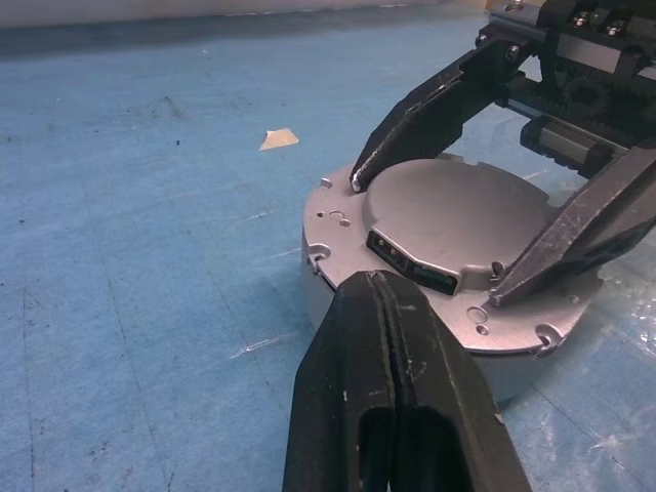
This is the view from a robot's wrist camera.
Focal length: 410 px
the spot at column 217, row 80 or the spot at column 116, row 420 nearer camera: spot at column 116, row 420
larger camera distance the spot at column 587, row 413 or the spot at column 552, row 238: spot at column 587, row 413
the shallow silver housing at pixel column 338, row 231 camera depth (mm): 127
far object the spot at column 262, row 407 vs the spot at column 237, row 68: spot at column 237, row 68
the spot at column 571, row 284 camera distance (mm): 114
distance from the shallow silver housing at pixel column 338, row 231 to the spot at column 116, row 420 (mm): 90
